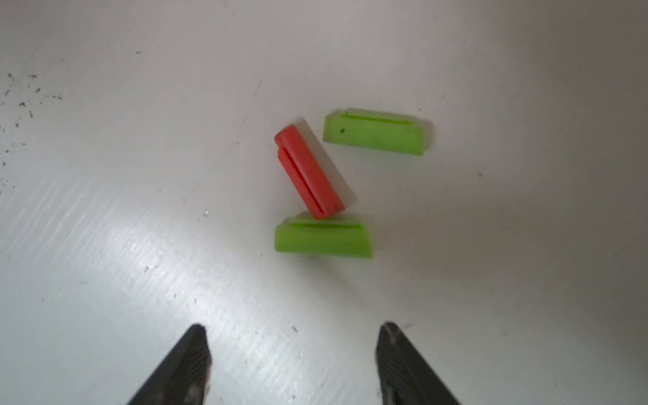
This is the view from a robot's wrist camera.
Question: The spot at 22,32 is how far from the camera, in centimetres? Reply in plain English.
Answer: Along the camera's viewing axis, the spot at 22,32 is 11.9 centimetres out.

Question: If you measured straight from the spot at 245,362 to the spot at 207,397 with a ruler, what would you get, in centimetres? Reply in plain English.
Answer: The straight-line distance between the spot at 245,362 and the spot at 207,397 is 2.4 centimetres.

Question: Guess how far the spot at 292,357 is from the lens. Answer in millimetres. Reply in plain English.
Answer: Seen from the camera, the spot at 292,357 lies at a depth of 146 millimetres.

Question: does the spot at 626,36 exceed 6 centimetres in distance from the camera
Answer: Yes.

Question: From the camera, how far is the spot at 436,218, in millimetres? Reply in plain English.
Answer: The spot at 436,218 sits 145 millimetres from the camera.

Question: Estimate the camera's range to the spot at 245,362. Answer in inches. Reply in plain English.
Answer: Measured from the camera, the spot at 245,362 is 5.7 inches away.

